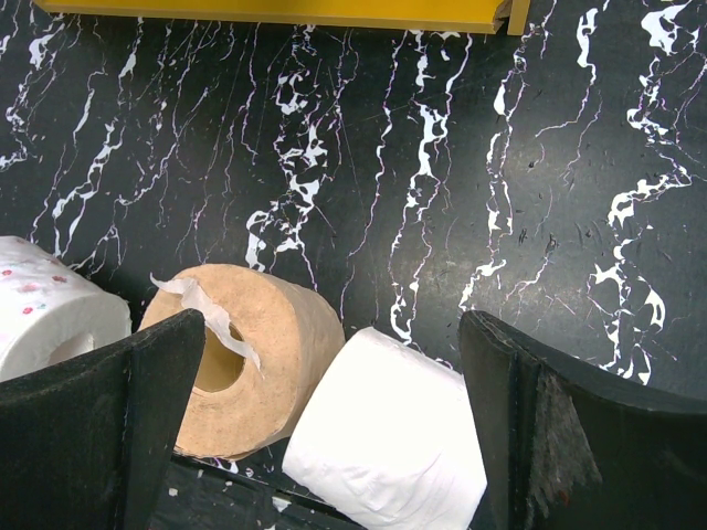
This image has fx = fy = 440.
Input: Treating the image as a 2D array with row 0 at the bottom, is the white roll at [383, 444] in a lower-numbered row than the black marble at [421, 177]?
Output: yes
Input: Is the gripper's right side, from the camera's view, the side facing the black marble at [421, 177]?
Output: yes
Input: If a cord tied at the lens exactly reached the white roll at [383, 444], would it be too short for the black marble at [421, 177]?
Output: yes
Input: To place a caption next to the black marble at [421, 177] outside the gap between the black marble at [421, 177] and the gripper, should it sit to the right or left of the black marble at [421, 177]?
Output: right
